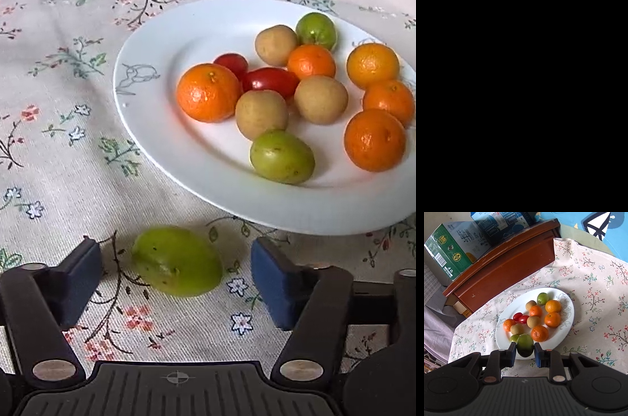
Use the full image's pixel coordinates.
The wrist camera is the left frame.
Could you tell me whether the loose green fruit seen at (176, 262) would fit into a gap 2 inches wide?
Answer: yes
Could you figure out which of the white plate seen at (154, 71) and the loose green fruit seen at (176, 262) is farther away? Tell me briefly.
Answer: the white plate
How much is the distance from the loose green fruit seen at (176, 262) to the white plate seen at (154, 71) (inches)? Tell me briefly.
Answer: ~4.9 inches
